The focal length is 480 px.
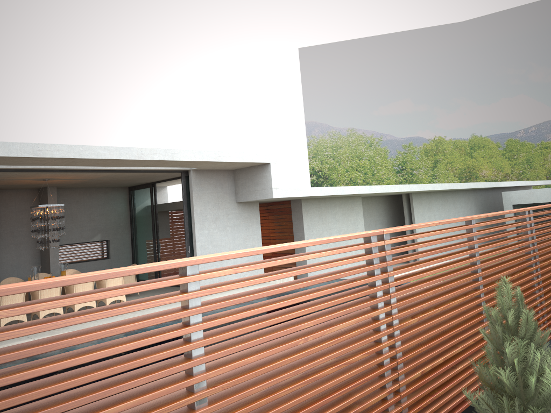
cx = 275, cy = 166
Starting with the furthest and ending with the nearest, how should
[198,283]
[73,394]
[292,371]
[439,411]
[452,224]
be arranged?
[452,224] → [439,411] → [292,371] → [198,283] → [73,394]

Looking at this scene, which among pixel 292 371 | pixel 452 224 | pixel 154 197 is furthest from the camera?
pixel 452 224

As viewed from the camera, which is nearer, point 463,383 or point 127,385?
point 127,385

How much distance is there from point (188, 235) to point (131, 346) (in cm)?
1023

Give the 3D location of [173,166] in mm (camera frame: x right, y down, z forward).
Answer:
(-2436, -4, 11359)

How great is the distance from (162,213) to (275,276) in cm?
1475

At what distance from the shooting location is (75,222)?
586 inches

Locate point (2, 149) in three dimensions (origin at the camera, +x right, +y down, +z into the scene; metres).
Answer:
(-4.56, -0.29, 7.94)

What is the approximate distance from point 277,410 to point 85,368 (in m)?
1.20

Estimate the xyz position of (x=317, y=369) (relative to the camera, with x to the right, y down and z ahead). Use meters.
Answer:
(0.28, 1.37, 3.20)

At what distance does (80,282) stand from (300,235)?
43.8 ft

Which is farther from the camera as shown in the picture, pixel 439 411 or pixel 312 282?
pixel 439 411

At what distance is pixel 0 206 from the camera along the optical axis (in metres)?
13.5

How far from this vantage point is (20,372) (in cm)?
191

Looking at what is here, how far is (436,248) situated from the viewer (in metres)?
4.59

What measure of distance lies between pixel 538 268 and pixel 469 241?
206 cm

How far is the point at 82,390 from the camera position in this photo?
215cm

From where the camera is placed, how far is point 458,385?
14.7 ft

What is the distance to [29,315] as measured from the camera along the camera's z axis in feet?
37.2

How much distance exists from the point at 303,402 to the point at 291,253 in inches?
505

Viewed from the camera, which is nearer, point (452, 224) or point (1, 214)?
point (1, 214)

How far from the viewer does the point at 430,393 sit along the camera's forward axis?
413cm

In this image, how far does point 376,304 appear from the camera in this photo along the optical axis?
3732mm
